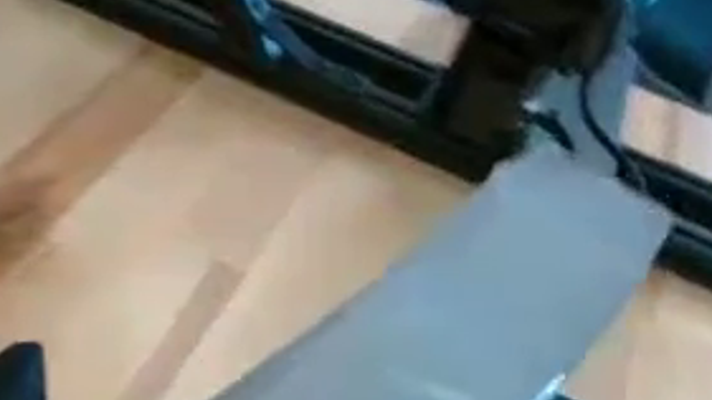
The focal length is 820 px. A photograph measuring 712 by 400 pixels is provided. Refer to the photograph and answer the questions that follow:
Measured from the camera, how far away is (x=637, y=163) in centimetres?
54.8

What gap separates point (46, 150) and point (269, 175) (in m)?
0.125

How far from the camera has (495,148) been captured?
0.513m

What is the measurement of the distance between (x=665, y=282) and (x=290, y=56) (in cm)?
25.1

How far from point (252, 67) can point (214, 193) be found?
11.3 centimetres

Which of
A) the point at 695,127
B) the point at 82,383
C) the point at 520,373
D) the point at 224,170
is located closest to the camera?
the point at 520,373

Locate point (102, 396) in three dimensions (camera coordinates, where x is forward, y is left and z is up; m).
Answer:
(0.331, 0.106, -0.083)

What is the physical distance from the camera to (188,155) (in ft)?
1.517

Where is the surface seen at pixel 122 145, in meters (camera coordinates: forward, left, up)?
(0.451, 0.130, 0.031)

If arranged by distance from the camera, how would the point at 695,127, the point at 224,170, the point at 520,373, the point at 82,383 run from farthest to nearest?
the point at 695,127 > the point at 224,170 > the point at 82,383 > the point at 520,373

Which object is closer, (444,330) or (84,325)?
(444,330)

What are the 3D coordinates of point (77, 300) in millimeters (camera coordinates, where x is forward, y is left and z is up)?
(364, 128, -46)

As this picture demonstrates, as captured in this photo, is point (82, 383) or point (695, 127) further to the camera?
point (695, 127)

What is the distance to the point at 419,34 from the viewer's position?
0.634 metres

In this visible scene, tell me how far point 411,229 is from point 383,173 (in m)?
0.046

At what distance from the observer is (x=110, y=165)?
435 mm

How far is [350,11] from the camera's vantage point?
63.3cm

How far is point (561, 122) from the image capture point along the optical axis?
0.502 m

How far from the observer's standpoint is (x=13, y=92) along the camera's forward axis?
1.492 feet

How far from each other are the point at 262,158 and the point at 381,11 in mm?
214

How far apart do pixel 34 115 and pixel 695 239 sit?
0.383 m

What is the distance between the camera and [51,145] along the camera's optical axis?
17.03 inches
